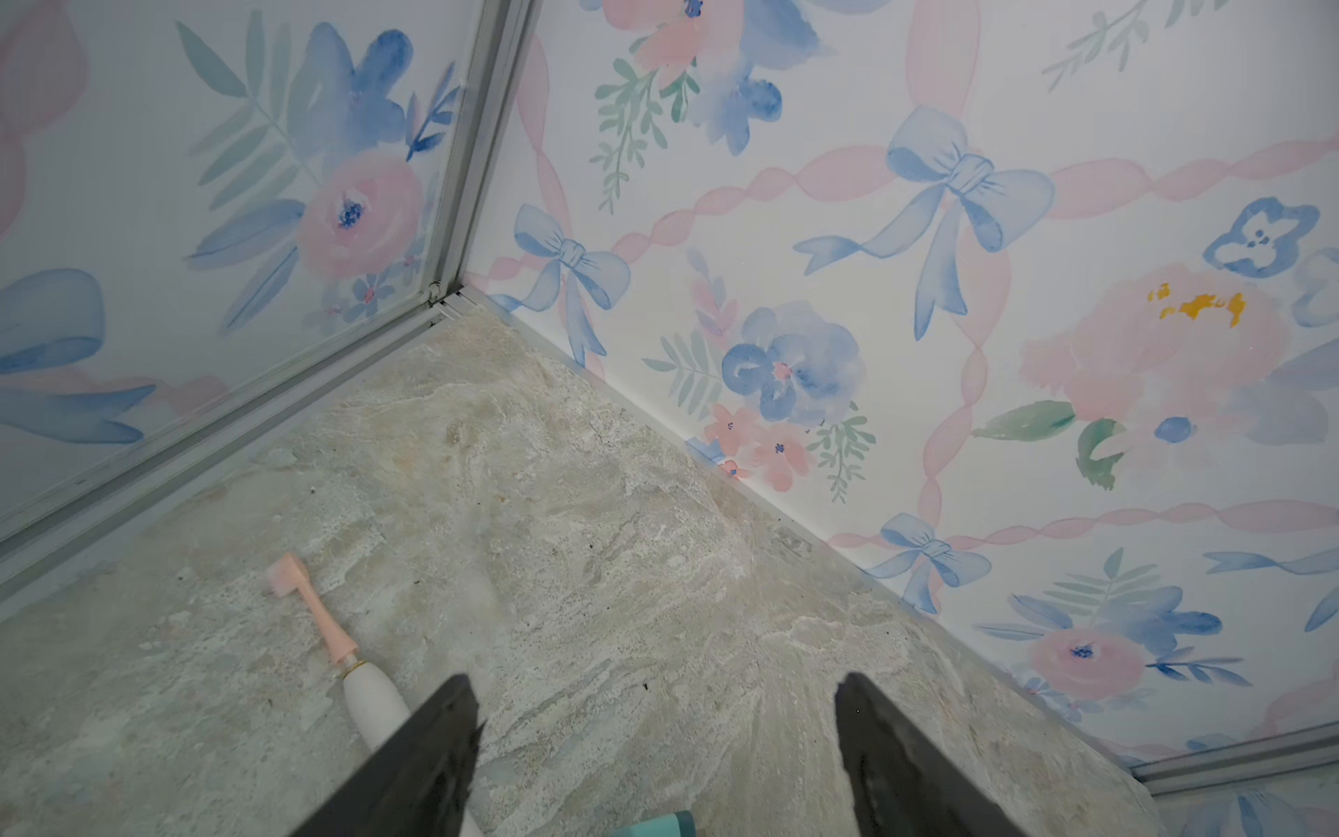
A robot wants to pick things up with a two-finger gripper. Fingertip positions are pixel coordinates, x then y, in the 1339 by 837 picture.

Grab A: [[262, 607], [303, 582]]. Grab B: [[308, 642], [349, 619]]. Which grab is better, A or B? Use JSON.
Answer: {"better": "B", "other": "finger_hits_object"}

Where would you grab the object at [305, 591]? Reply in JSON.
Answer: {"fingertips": [[276, 635], [354, 591]]}

